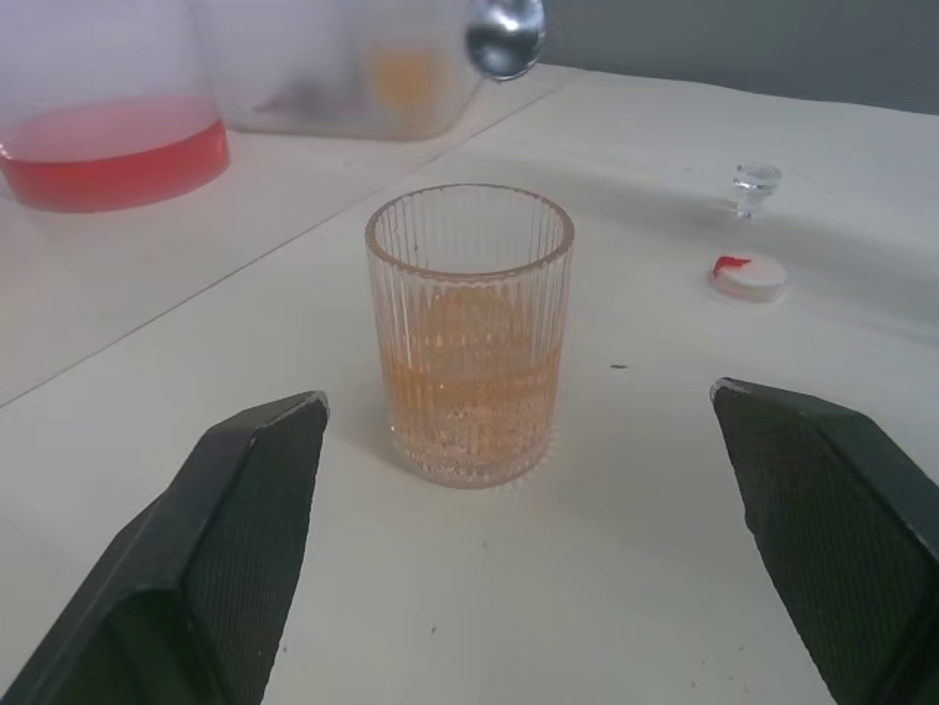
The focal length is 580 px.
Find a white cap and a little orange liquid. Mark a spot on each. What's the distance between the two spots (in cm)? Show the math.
White cap: at (744, 275), depth ~ 31.6 cm
Little orange liquid: at (181, 150), depth ~ 42.5 cm
Gap across the image ~ 37.8 cm
Depth gap = 42.5 - 31.6 = 10.9 cm
Straight-line distance = sqrt(gap across the image**2 + depth gap**2) = sqrt(37.8**2 + 10.9**2) = 39.3 cm
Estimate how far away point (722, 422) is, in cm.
9.8
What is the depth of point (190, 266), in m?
0.362
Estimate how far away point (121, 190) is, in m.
0.408
